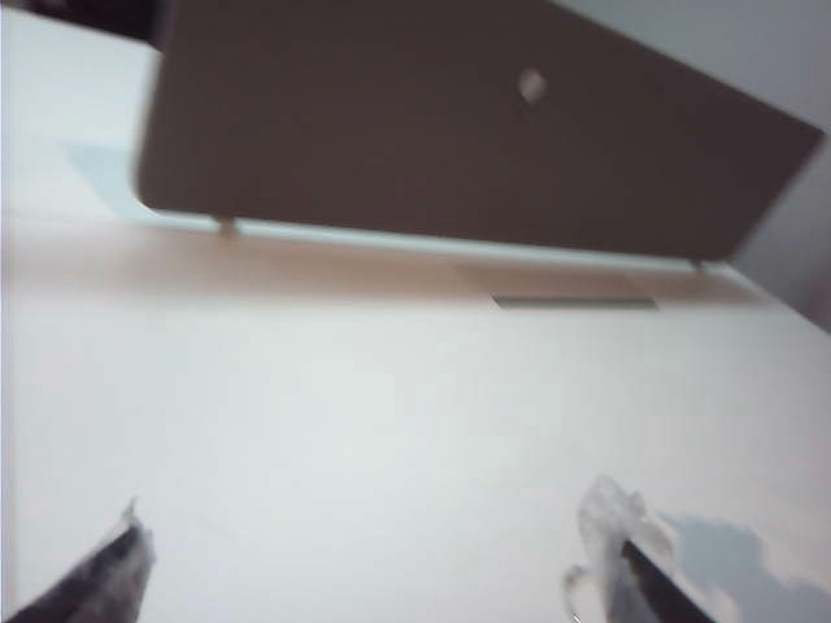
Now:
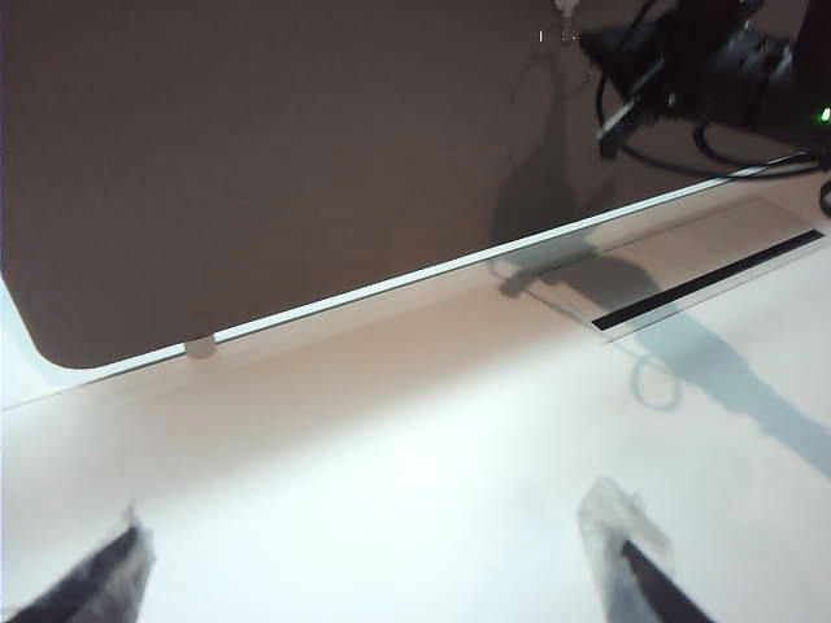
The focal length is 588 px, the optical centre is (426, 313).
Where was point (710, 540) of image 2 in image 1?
[540, 411]
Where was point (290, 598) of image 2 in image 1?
[275, 362]
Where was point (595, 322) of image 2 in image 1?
[496, 299]
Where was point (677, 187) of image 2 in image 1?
[565, 244]
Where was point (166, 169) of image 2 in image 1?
[262, 89]
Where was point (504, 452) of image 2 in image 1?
[422, 340]
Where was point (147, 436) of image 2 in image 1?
[182, 263]
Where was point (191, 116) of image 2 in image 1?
[289, 62]
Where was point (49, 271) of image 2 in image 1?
[166, 126]
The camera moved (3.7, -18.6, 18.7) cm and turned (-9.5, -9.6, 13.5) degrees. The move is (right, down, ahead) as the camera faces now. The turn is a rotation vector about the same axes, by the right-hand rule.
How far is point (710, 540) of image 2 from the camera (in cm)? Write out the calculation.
Same point in image 1: (540, 411)
Lens distortion: small
With the camera's turn undone = (540, 411) rotated by (9.5, 9.6, -13.5) degrees = (654, 273)
Parallax in y = 273 - 540 = -267 px
Pixels from centre = 273 - 313 = -40 px
Depth = (focal length · move down - pixels from centre · move ahead) / parallax = (588 · (-18.6) - (-40) · 18.7) / (-267) = (-10936.8 - (-748)) / (-267) = -10188.8 / (-267) = 38.2 cm
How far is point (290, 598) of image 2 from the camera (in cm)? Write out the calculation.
Same point in image 1: (275, 362)
Lens distortion: small
With the camera's turn undone = (275, 362) rotated by (9.5, 9.6, -13.5) degrees = (380, 286)
Parallax in y = 286 - 598 = -312 px
Pixels from centre = 286 - 313 = -27 px
Depth = (focal length · move down - pixels from centre · move ahead) / parallax = (588 · (-18.6) - (-27) · 18.7) / (-312) = (-10936.8 - (-504.9)) / (-312) = -10431.9 / (-312) = 33.4 cm
